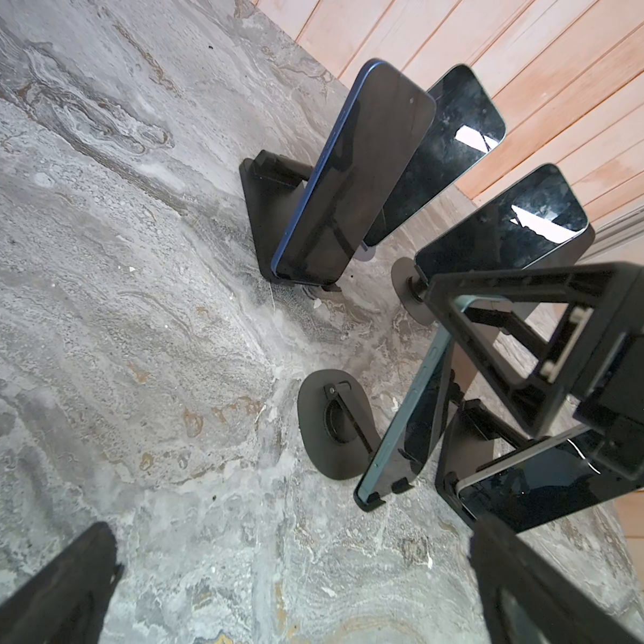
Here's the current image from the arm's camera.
<question>If the gripper and the dark phone at (x=469, y=128) were listed in the camera's left-to-right order, would the dark phone at (x=469, y=128) come last?</question>
<answer>yes</answer>
<question>If the gripper needs to retreat from the dark phone at (x=469, y=128), does it go right or left from the camera's viewpoint?</question>
<answer>left</answer>
<question>From the camera's view, which side of the gripper, left or right, is the same side the blue-edged phone at (x=386, y=115) is on?</question>
<answer>right</answer>
